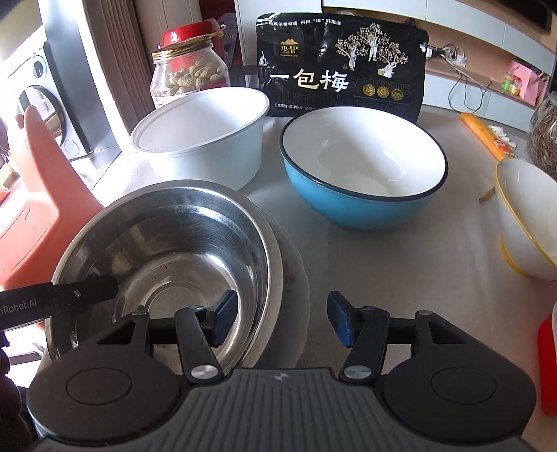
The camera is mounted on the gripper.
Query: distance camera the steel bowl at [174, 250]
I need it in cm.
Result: 18.0
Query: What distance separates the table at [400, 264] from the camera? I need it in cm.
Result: 20.0
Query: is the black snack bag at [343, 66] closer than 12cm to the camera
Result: No.
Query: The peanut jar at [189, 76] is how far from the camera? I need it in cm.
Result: 28.4
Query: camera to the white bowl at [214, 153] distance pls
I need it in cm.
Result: 20.3
